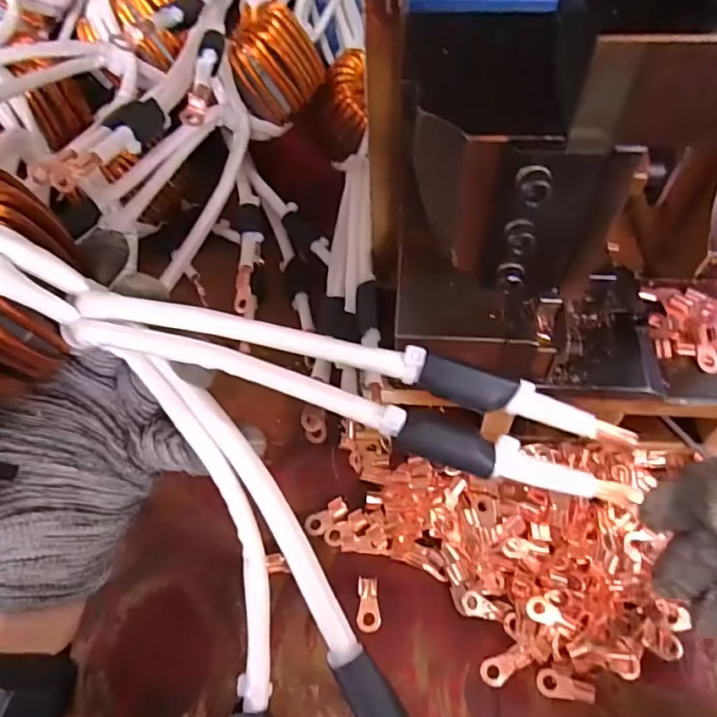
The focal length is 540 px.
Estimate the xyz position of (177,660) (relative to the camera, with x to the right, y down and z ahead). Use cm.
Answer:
(-9.0, 15.1, 26.6)

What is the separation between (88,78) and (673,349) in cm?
43.3

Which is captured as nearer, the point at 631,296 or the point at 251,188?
the point at 631,296

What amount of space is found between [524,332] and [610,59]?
0.404 ft

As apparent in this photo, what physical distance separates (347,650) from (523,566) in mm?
132

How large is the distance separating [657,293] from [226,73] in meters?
0.299

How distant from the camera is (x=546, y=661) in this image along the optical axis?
25.1 centimetres

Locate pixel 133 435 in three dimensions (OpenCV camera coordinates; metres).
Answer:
(-0.089, 0.031, 0.214)

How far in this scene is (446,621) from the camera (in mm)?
266

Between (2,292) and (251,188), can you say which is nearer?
(2,292)

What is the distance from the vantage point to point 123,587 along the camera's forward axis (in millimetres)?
289

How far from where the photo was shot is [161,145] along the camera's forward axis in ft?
1.105

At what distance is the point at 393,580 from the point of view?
276mm

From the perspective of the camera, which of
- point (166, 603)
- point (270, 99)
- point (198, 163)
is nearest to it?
point (166, 603)

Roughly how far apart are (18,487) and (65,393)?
0.127 ft

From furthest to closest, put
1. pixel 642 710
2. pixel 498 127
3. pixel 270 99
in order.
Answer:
pixel 270 99 → pixel 642 710 → pixel 498 127

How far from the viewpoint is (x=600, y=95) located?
0.146 m

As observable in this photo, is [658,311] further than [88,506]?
Yes

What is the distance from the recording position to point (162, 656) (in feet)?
0.881

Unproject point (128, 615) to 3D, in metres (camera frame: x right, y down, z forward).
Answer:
(-0.120, 0.135, 0.282)

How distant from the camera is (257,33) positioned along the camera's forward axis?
0.355 metres

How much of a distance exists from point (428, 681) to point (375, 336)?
0.169m

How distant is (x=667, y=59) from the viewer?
0.137 m
